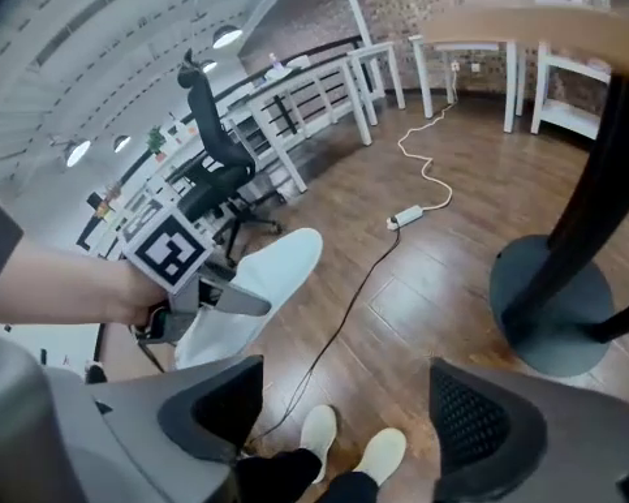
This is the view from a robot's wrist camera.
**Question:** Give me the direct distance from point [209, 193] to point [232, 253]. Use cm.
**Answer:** Roughly 57.5 cm in a straight line.

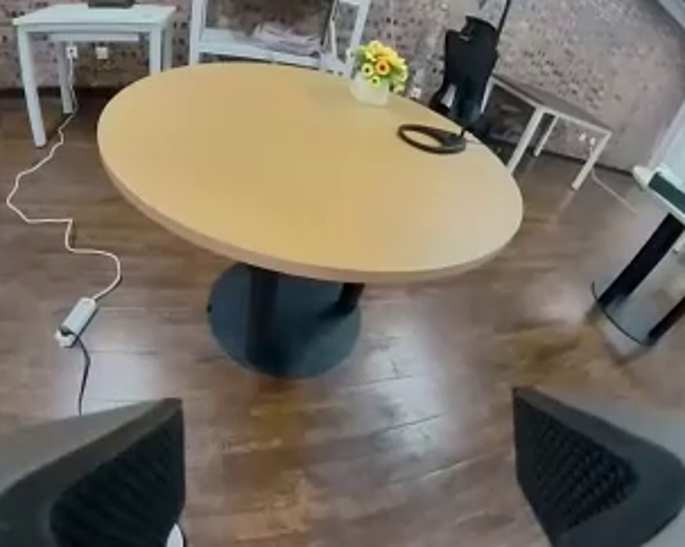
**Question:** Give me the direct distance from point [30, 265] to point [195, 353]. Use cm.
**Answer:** Roughly 86.7 cm in a straight line.

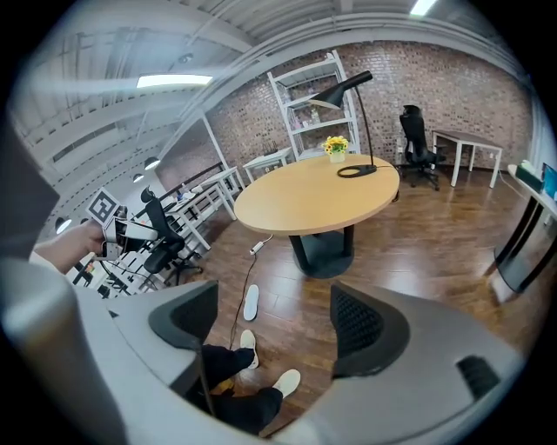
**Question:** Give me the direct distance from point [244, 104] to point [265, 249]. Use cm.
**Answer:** Roughly 330.8 cm in a straight line.

